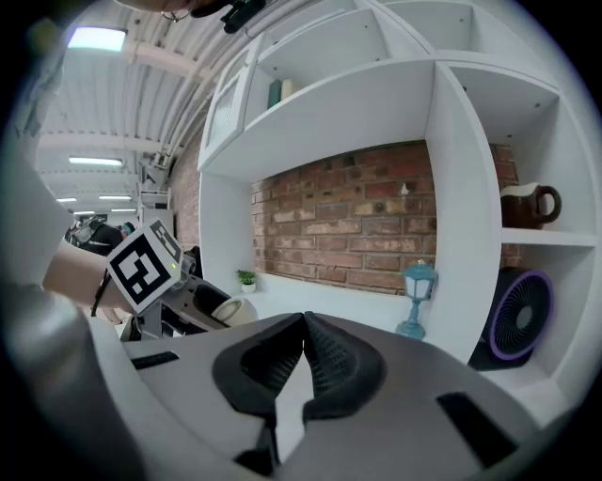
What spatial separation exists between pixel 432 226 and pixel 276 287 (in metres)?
0.625

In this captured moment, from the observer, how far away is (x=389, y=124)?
0.256 meters

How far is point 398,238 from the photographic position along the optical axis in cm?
41.0

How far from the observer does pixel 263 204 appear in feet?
2.411

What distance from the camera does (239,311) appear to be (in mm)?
181

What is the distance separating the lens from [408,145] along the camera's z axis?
35.7 centimetres

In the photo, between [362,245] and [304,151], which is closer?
[304,151]

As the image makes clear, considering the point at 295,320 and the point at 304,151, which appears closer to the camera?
the point at 295,320

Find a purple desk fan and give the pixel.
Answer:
(519, 315)

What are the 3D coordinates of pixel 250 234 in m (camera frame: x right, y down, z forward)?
(-0.261, -0.037, 0.684)

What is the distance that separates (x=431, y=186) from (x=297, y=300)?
24.25 inches

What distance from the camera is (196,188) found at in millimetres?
1375

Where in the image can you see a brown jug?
(527, 206)

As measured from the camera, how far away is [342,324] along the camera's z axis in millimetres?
86

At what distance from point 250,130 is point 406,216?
0.515 m

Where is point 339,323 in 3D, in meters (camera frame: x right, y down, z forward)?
(0.025, 0.056, 0.088)

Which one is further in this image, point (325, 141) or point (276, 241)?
point (276, 241)

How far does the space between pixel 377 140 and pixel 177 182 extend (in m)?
3.222

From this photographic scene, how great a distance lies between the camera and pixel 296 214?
0.621 meters
